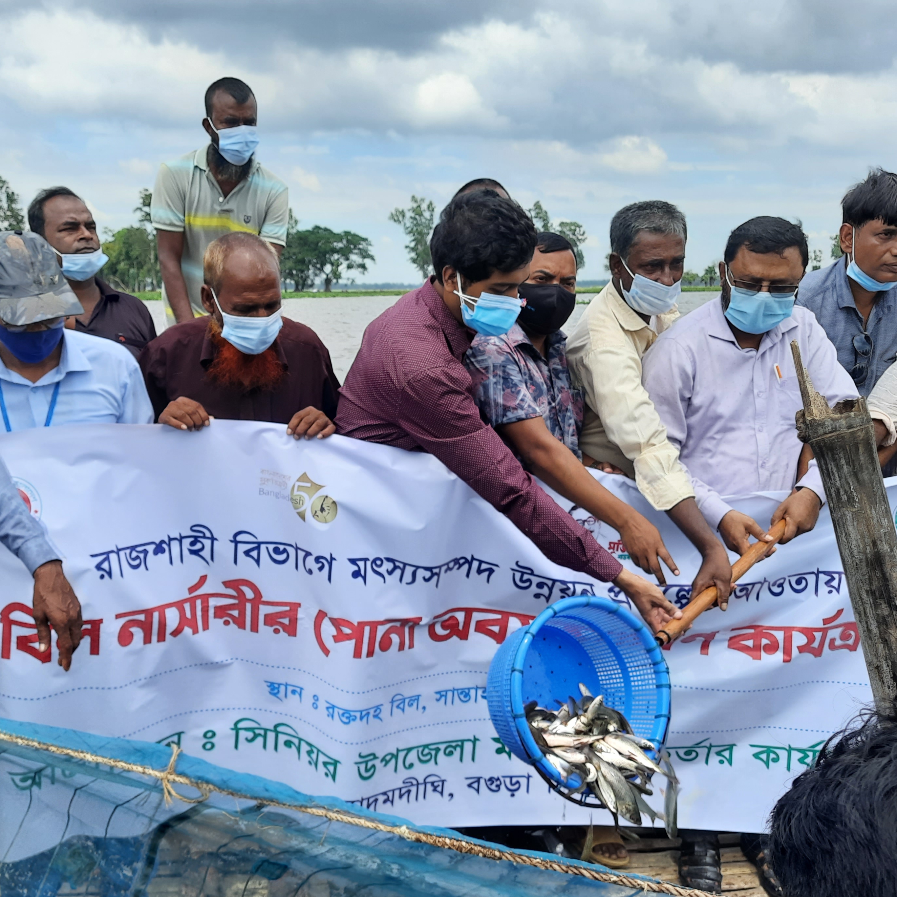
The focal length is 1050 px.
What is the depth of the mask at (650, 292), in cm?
220.4
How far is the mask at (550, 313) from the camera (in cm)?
222.0
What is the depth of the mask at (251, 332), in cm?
208.0
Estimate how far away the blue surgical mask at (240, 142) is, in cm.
282.0
